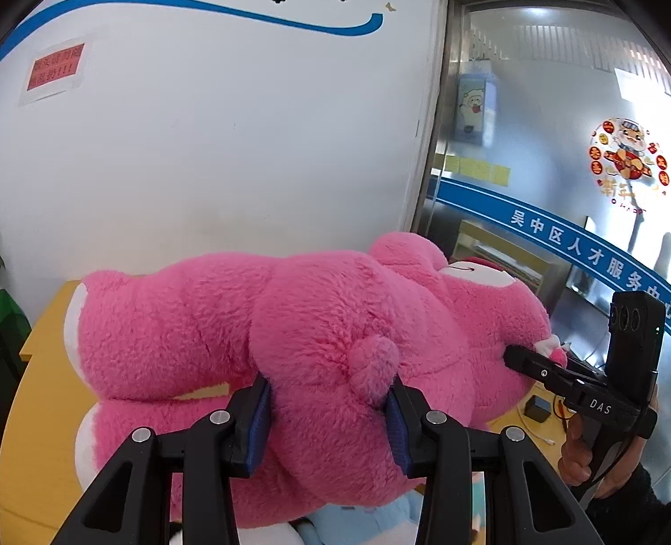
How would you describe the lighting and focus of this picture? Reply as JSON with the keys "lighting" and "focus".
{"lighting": "bright indoor light", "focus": "mostly sharp"}
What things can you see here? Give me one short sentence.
I can see a large pink plush toy, black grippers, a hand holding a black device, a yellow table, a white wall and a glass door with stickers.
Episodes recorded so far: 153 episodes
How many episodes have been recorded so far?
153 episodes
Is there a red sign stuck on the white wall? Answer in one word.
Yes
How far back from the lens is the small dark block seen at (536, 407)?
17.6 inches
